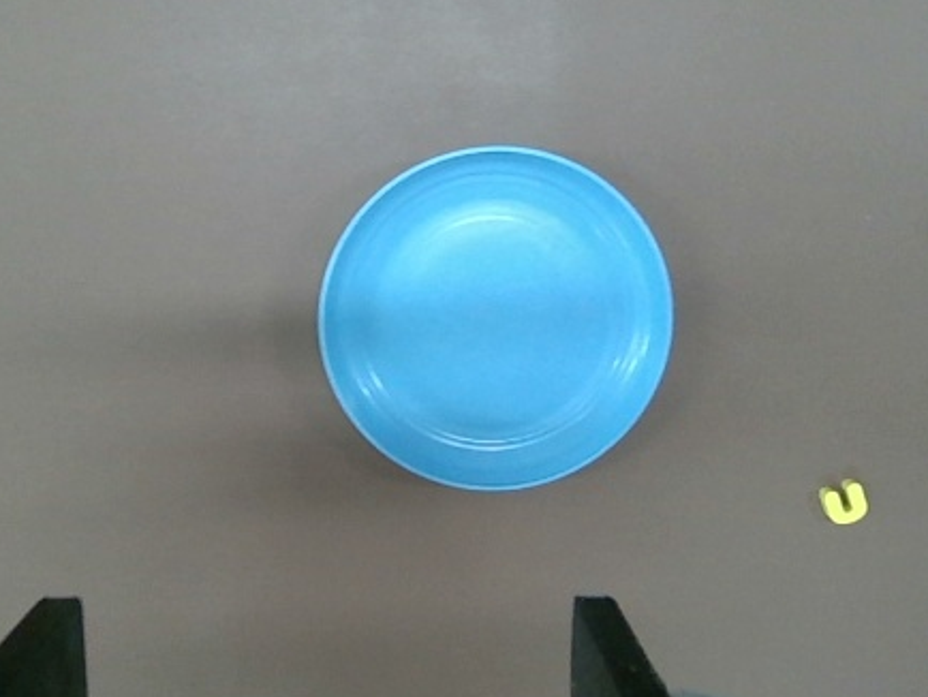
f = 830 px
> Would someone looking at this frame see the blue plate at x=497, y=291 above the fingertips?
Yes
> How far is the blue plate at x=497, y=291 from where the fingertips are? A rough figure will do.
About 13 inches
